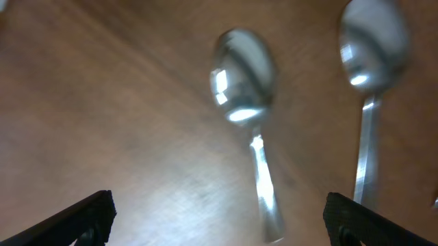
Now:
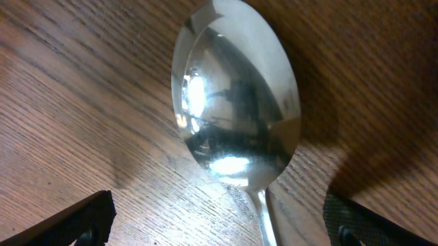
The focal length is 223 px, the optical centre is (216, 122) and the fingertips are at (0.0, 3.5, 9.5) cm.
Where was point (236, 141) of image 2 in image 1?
[243, 103]
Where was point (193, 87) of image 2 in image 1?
[219, 78]
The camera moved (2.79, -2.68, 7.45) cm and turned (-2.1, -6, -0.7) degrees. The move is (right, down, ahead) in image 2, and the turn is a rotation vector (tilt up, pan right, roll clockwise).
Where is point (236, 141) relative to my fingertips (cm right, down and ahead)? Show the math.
In image 1: (243, 103)
Lens distortion: small
Corrected for the turn = (243, 103) rotated by (2.1, 6, 0.7) degrees = (268, 95)
Shift in y = 95 - 141 = -46 px
Pixels from centre = 95 - 122 = -27 px
Depth = (focal length × move down - pixels from centre × move ahead) / shift = (223 × (-2.68) - (-27) × 7.45) / (-46) = (-597.64 - (-201.15)) / (-46) = -396.49 / (-46) = 8.6 cm
Right of the camera = (x - centre x) × depth / focal length = (236 - 216) × 8.6 / 223 = 0.8 cm
Down from the camera = (y - centre y) × depth / focal length = (141 - 122) × 8.6 / 223 = 0.7 cm
From the fingertips = (right, down, depth) - fingertips = (0.8, 0.7, 8.6) - (0.0, 3.5, 9.5) = (0.8, -2.8, -0.9) cm
Would the fingertips close on that exact spot? no
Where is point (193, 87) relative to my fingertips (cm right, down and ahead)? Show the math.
In image 1: (219, 78)
Lens distortion: small
Corrected for the turn = (219, 78) rotated by (2.1, 6, 0.7) degrees = (243, 69)
Shift in x = 243 - 193 = 50 px
Pixels from centre = 243 - 216 = 27 px
Depth = (focal length × move right - pixels from centre × move ahead) / shift = (223 × 2.79 - 27 × 7.45) / 50 = (622.17 - 201.15) / 50 = 421.02 / 50 = 8.4 cm
Right of the camera = (x - centre x) × depth / focal length = (193 - 216) × 8.4 / 223 = -0.9 cm
Down from the camera = (y - centre y) × depth / focal length = (87 - 122) × 8.4 / 223 = -1.3 cm
From the fingertips = (right, down, depth) - fingertips = (-0.9, -1.3, 8.4) - (0.0, 3.5, 9.5) = (-0.9, -4.8, -1.1) cm
Would the fingertips close on that exact spot? no
